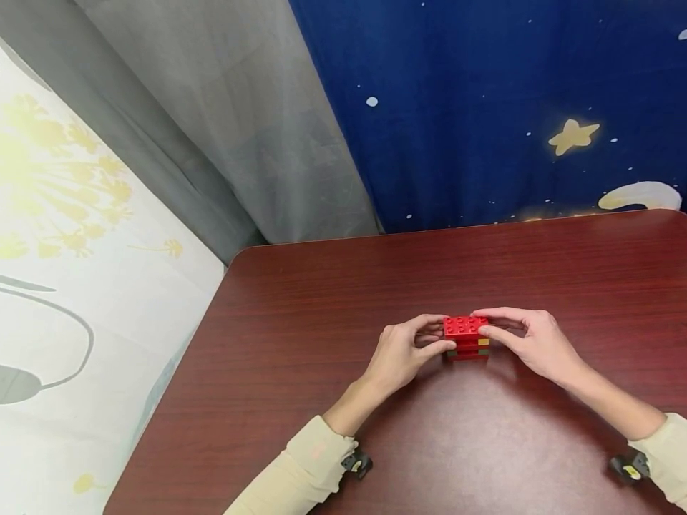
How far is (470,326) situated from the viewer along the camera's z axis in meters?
0.457

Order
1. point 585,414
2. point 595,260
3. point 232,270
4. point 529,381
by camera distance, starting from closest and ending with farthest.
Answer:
point 585,414 → point 529,381 → point 595,260 → point 232,270

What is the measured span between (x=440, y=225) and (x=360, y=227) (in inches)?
7.14

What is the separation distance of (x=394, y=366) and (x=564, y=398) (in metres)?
0.253

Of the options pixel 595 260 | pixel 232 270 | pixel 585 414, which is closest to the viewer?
pixel 585 414

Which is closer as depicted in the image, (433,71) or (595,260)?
(433,71)

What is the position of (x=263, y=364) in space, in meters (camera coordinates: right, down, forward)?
(-0.136, 0.207, 0.619)

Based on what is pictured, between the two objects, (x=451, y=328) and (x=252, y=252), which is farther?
(x=252, y=252)

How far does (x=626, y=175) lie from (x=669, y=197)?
0.114m

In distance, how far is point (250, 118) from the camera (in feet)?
2.001

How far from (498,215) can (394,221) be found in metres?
0.228

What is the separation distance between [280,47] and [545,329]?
0.561 metres

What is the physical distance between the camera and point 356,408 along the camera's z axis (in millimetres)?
420

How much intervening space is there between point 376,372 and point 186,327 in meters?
0.450

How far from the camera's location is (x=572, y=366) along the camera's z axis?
14.20 inches

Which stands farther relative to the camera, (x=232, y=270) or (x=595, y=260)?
(x=232, y=270)

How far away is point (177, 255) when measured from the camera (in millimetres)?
722

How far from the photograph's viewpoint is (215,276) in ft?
2.699

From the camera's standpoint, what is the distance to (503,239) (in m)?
0.667

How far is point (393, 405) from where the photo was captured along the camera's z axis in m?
0.510

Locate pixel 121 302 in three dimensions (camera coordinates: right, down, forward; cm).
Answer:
(-37.1, 8.4, 64.1)

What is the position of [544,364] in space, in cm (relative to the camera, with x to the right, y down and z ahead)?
(24.1, 14.4, 37.6)

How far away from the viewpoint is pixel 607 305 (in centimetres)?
50.6
